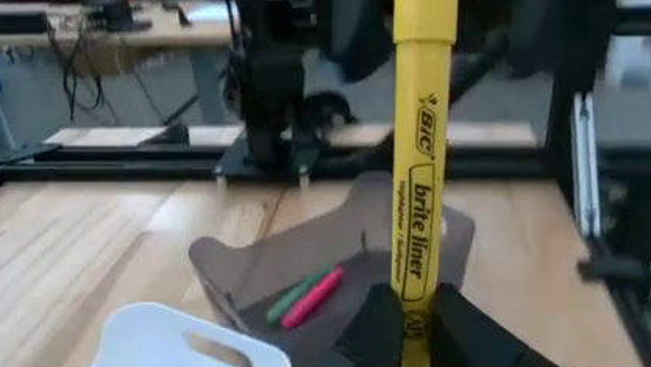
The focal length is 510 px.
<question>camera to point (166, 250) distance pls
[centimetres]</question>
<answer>54.5 cm</answer>
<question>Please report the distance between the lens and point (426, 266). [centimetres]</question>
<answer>9.6 cm</answer>
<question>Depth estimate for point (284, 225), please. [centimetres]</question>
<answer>56.9 cm</answer>
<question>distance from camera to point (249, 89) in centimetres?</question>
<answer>60.0 cm</answer>
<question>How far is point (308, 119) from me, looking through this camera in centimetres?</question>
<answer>71.5 cm</answer>
